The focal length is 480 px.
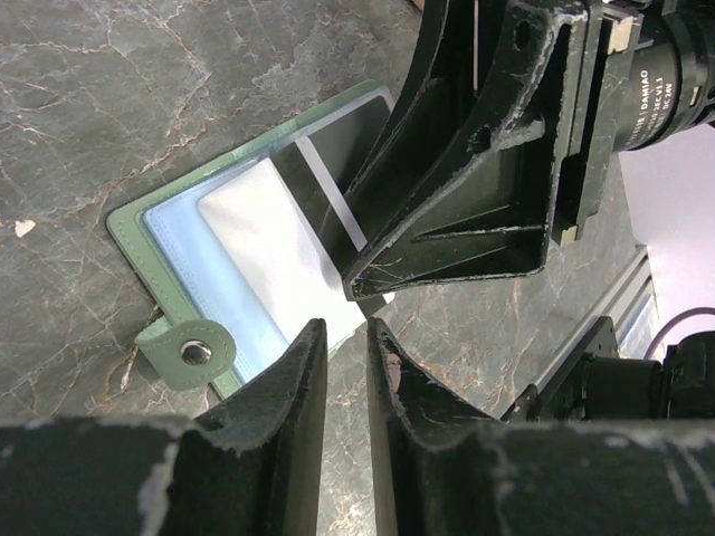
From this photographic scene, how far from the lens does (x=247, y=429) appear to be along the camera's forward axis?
0.070 meters

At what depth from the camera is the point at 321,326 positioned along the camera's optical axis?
13.5 cm

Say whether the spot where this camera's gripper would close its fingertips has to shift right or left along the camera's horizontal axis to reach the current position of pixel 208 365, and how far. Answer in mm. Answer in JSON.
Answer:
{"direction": "left", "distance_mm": 49}

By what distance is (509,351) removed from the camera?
0.365 meters

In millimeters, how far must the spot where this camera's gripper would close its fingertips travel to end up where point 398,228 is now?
51

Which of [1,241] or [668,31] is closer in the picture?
[1,241]

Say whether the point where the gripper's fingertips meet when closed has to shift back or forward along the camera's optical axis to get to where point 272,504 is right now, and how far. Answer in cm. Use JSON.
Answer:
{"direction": "back", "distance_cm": 9.5}

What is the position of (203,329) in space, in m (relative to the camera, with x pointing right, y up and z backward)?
(-0.053, -0.022, -0.167)

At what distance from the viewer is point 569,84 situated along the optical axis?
0.144 m

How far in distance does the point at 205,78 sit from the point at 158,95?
23 mm

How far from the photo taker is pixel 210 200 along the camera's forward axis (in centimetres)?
18.6

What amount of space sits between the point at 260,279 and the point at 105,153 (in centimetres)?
7.3

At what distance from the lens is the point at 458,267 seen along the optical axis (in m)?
0.198

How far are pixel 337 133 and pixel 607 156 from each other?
0.113 metres

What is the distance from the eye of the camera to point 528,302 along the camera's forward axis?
39.3cm

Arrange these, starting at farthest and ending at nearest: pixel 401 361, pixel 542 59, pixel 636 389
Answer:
pixel 636 389, pixel 542 59, pixel 401 361

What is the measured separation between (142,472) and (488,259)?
0.181 m

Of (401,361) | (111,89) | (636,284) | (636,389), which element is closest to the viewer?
(401,361)

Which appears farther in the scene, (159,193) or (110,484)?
(159,193)

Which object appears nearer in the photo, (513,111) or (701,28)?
(513,111)

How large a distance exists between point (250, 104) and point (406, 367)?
0.512 ft

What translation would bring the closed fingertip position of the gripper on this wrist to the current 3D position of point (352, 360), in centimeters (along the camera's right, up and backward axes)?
(0.1, -2.8, -9.7)

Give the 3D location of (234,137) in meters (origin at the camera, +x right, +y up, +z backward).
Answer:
(-0.053, 0.056, -0.206)

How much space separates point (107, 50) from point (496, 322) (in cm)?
28.9

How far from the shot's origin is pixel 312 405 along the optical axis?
0.096 meters

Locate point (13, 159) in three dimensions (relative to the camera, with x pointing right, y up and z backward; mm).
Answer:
(-107, 34, -148)

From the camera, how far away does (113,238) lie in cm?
16.6
